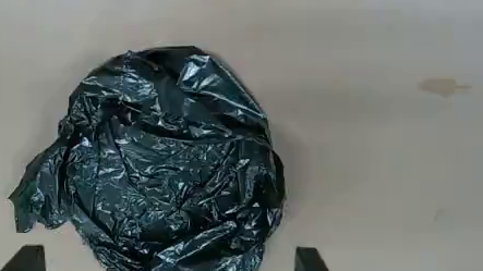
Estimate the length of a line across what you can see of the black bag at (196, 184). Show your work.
Physical span ≈ 33.1 cm
Edge pixels: (64, 117), (277, 225)
Span in the image = √((277 - 64)² + (225 - 117)²) = 239 px
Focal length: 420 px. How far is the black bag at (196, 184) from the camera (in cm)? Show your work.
Distance = focal length · physical span / span in the image = 420 · 33.1 / 239 = 58.2 cm
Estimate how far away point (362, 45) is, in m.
0.570
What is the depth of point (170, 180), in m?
0.625
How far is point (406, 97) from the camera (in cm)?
59.2
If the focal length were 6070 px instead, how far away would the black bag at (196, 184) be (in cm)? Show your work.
Distance = focal length · physical span / span in the image = 6070 · 33.1 / 239 = 840.7 cm
